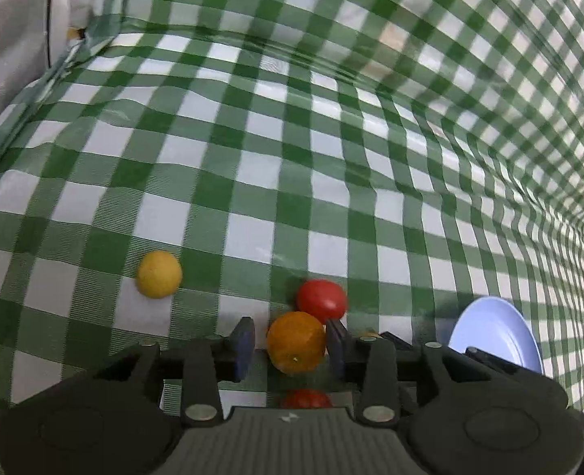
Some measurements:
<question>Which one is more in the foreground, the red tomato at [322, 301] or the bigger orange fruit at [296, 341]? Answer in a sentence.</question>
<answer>The bigger orange fruit is closer to the camera.</answer>
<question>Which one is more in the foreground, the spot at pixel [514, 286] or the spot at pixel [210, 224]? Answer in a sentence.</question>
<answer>The spot at pixel [210, 224] is closer to the camera.</answer>
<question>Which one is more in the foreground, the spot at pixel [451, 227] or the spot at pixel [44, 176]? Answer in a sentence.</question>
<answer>The spot at pixel [44, 176] is closer to the camera.</answer>
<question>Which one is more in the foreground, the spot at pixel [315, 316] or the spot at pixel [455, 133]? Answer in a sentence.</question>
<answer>The spot at pixel [315, 316] is closer to the camera.</answer>
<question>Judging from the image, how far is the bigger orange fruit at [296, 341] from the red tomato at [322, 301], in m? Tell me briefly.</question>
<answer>Roughly 0.046 metres.</answer>
